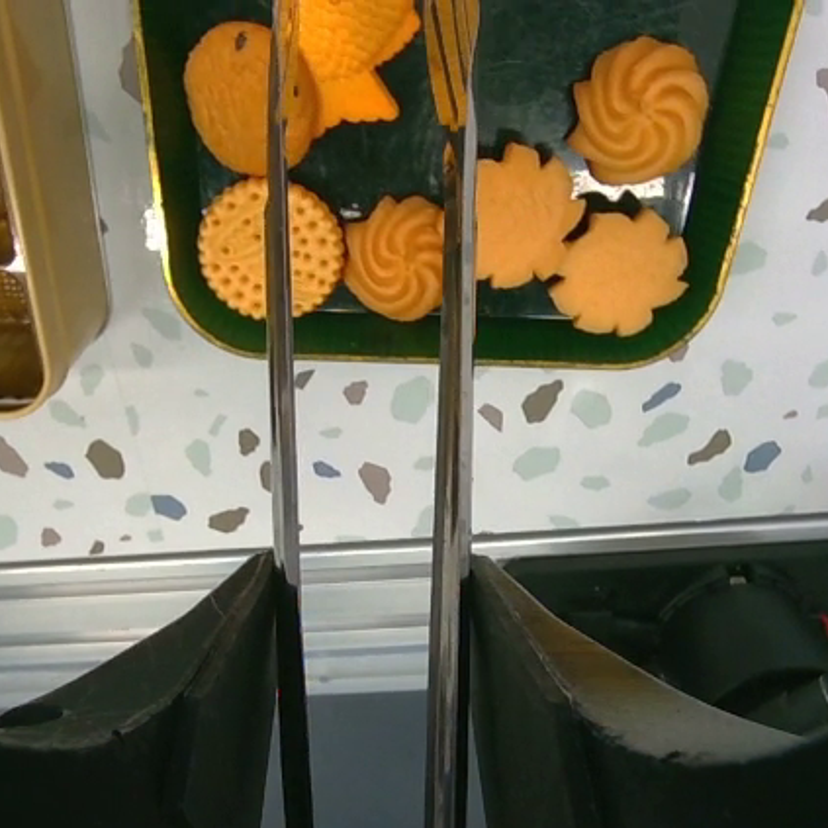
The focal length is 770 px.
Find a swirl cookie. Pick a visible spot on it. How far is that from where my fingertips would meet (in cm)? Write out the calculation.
Where the fingertips would meet: pixel (372, 574), depth ≈ 14.9 cm
Swirl cookie: pixel (644, 96), depth ≈ 22.3 cm
Forward = object depth - fingertip depth = 22.3 - 14.9 = 7.4 cm
Right of the fingertips ≈ 7.9 cm
Down from the fingertips ≈ -13.0 cm
Distance = sqrt(forward^2 + right^2 + down^2) = sqrt(7.4^2 + 7.9^2 + (-13.0)^2) = 16.9 cm
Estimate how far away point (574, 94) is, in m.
0.234
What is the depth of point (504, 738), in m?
0.102
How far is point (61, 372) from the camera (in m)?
0.240
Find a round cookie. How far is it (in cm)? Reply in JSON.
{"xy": [228, 67], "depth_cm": 21.9}
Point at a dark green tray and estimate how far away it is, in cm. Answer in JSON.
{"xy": [541, 44], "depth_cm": 23.0}
